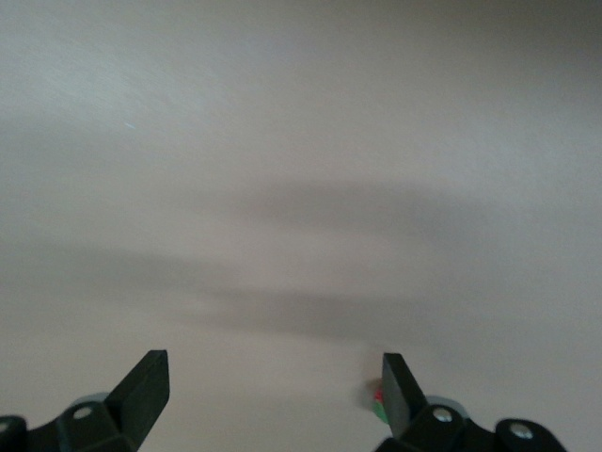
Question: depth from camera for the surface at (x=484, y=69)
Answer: Close to 24.4 cm.

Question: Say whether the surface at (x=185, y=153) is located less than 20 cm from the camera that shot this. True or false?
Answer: false

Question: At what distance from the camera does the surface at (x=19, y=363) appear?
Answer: About 26.4 cm.

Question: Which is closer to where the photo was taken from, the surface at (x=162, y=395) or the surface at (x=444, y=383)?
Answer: The surface at (x=162, y=395) sits closer.

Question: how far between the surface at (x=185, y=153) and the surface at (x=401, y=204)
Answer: Approximately 15.3 cm.

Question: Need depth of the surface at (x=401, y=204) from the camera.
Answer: Around 26.1 cm.

